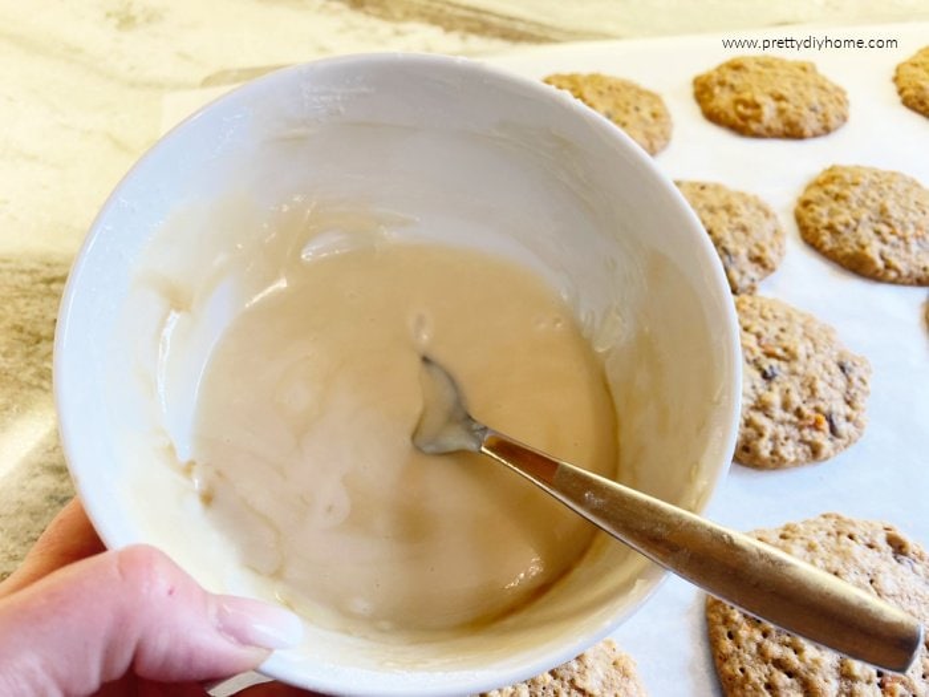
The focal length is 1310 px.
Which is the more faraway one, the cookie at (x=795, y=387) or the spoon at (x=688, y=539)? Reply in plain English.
The cookie, I'd say.
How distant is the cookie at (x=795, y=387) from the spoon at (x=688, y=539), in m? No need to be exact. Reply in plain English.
It comes to 0.16 m.
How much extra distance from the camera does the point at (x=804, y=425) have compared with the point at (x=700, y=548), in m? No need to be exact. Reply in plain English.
0.14 m more distance.
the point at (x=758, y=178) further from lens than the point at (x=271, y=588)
yes
